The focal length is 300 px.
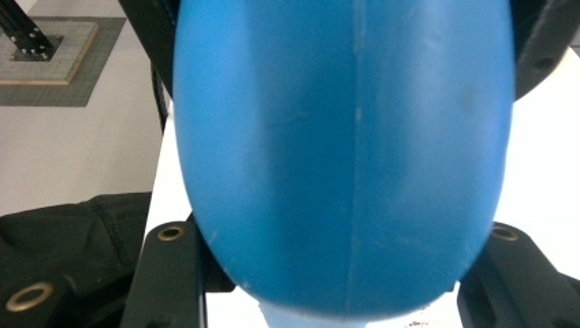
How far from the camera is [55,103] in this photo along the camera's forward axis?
1.229 meters

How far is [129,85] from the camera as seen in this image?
1.278 metres

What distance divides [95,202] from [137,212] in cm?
6.1

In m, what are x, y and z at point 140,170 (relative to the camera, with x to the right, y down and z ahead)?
(-0.536, 0.023, 1.065)

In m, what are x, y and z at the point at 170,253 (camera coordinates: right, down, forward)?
(-0.029, 0.022, 0.071)

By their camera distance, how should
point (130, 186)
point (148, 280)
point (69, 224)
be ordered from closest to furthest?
point (148, 280), point (69, 224), point (130, 186)

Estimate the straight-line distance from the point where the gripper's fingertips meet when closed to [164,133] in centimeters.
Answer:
27.4

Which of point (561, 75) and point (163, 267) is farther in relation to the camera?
point (561, 75)

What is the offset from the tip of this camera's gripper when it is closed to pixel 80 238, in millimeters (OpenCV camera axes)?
(-264, 85, 247)

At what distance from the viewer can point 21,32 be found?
1.253 meters

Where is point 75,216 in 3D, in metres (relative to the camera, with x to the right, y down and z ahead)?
(-0.272, 0.067, 0.375)

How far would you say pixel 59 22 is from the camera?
146.3 centimetres

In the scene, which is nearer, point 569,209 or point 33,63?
point 569,209

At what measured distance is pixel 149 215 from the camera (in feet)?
0.947

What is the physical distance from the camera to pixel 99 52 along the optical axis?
54.45 inches

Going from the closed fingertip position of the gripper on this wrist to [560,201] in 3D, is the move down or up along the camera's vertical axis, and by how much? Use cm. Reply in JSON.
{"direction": "down", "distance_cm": 3.2}

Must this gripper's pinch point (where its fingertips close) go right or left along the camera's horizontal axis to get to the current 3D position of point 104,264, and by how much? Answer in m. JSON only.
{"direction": "left", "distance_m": 0.232}

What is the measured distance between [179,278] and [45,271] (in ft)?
1.246

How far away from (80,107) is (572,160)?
149.3cm

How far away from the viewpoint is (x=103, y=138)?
1138mm

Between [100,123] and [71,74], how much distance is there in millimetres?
340

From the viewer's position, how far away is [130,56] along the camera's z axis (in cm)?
137.6

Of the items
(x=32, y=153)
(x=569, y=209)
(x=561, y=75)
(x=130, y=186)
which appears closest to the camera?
(x=569, y=209)

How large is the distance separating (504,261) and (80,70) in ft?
5.449

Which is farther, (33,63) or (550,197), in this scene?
(33,63)

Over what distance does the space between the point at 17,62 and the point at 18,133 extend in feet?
1.333

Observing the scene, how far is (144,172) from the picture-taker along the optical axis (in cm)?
106.0
